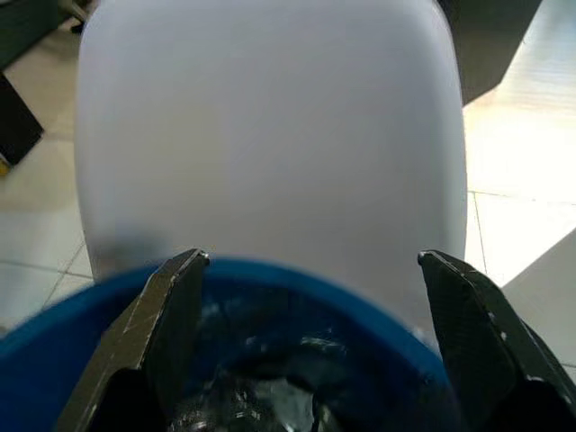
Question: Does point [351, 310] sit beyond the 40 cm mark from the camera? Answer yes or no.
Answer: no

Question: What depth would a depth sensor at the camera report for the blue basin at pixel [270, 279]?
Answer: 21.6 cm

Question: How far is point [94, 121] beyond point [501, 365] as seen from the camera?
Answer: 18.5 cm

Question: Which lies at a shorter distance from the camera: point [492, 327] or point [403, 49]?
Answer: point [492, 327]

